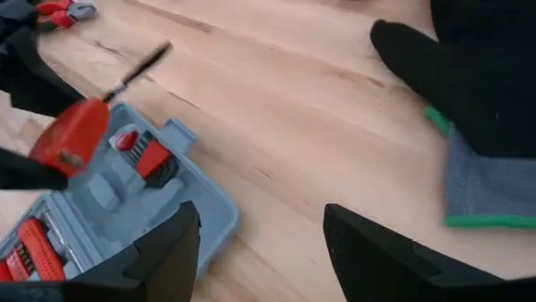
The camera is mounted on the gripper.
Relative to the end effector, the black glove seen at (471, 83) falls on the right.
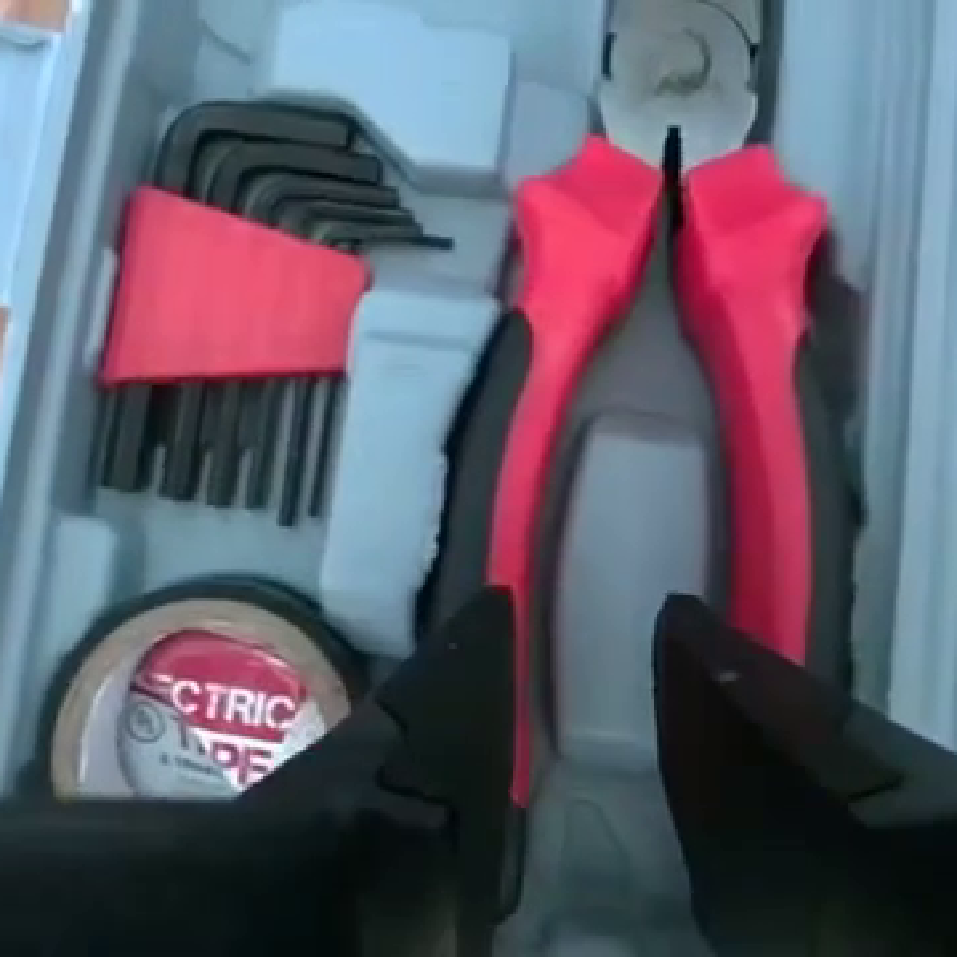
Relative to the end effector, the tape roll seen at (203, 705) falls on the left.
